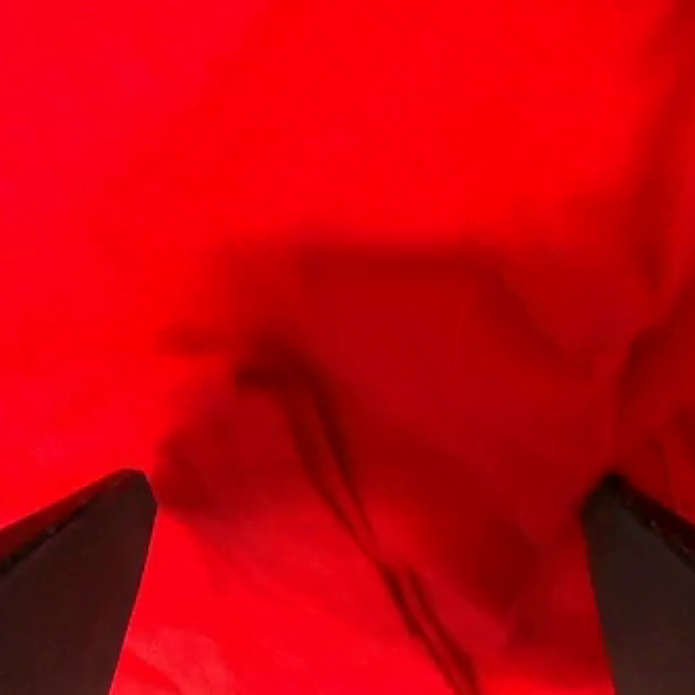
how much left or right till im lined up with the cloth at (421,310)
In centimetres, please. right 1.0 centimetres
